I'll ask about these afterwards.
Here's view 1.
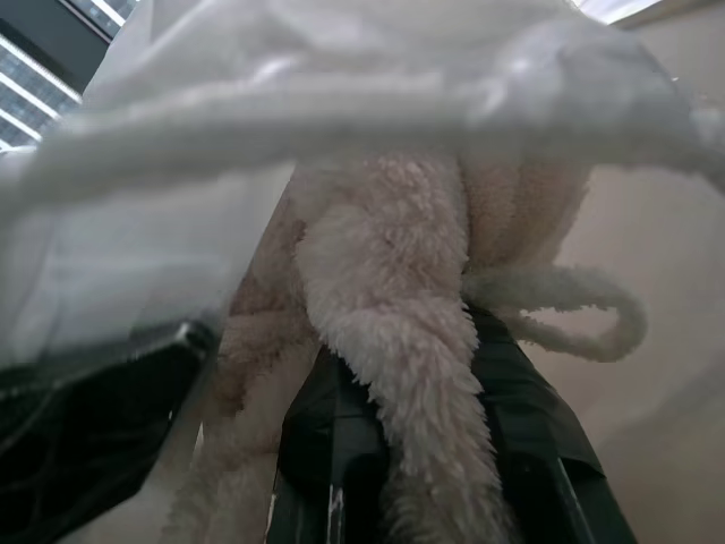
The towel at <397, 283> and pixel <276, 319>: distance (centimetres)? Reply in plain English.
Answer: ~3.6 centimeters
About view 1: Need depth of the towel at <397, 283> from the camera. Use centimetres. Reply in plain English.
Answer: I'd estimate 6.4 centimeters.
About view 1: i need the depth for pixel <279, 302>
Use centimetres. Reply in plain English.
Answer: 9.3 centimeters or so.
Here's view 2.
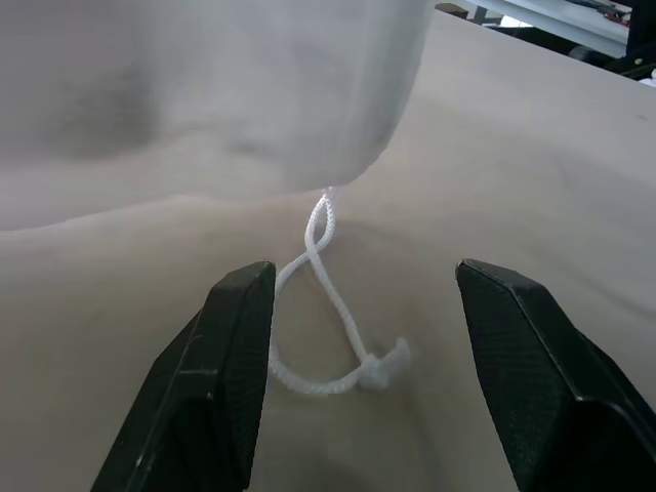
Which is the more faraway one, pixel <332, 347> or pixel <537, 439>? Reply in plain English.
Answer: Farther: pixel <332, 347>
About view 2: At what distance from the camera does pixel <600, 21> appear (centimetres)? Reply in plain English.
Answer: 87.4 centimeters, roughly.
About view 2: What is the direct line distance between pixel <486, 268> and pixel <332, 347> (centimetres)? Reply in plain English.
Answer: Around 4.8 centimeters, point to point.
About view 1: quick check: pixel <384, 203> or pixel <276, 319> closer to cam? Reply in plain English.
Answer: Pretty sure it's pixel <384, 203>.
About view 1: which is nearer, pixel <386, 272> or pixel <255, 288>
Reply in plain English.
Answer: That would be pixel <386, 272>.
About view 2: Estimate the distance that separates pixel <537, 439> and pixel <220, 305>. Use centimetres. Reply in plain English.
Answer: roughly 5.8 centimeters
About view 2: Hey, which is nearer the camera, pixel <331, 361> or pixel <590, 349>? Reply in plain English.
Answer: Pixel <590, 349>, I think.
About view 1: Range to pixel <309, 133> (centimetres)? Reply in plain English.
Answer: I'd say 9.0 centimeters.
